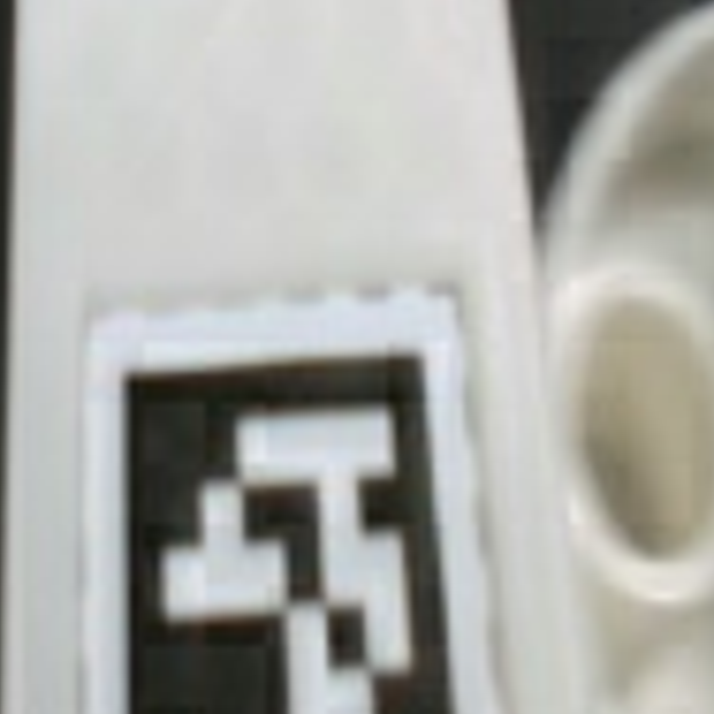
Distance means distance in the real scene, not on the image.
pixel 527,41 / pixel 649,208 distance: 29 millimeters
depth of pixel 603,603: 199 millimeters
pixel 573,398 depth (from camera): 211 millimeters
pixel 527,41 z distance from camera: 234 millimeters
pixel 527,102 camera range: 230 millimeters
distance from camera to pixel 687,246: 223 millimeters
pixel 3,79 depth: 215 millimeters
